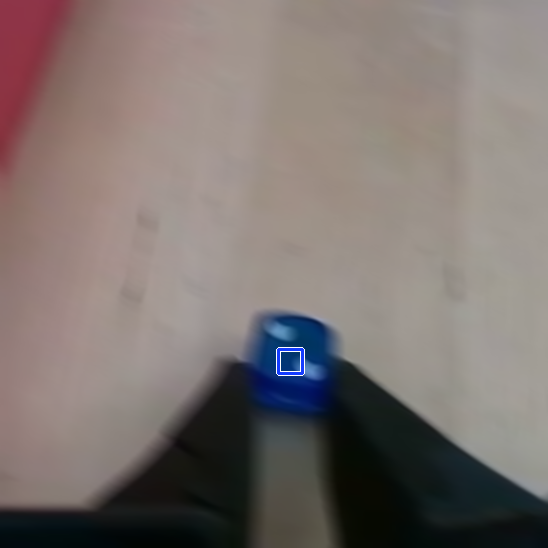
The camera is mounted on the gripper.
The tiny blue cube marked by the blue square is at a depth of 10 cm.
